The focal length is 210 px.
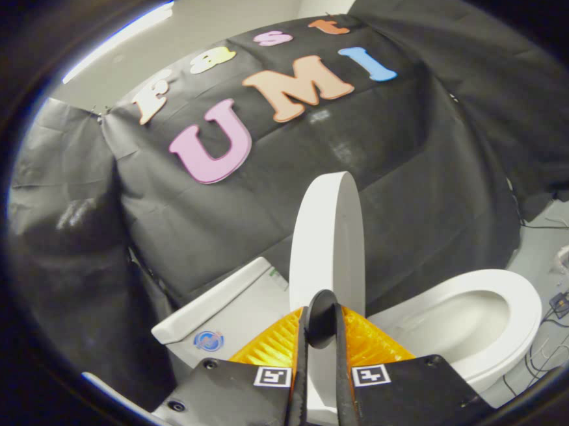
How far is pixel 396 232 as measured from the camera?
2.229ft

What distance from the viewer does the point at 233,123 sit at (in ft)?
2.30

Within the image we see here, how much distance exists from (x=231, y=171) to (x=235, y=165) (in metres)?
0.03

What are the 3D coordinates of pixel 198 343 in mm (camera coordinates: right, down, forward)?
(-149, 225, 255)

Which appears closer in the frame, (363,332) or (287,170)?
(363,332)

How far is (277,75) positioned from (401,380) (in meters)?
0.95

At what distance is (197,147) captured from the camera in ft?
2.33

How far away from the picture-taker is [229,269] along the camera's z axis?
0.70 m

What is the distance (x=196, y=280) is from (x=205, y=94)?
82.6cm

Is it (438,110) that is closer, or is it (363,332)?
(363,332)

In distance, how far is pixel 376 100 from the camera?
676 millimetres

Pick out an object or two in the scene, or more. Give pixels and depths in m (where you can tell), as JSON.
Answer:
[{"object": "black cloth wall", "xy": [411, 154], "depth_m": 0.676}, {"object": "toilet lid", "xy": [327, 239]}]

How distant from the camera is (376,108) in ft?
2.22

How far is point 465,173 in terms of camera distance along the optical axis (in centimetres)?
65.6

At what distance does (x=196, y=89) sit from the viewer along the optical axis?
702mm

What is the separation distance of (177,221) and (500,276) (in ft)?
3.02

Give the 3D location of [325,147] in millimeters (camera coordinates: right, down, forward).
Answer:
(132, -259, 691)
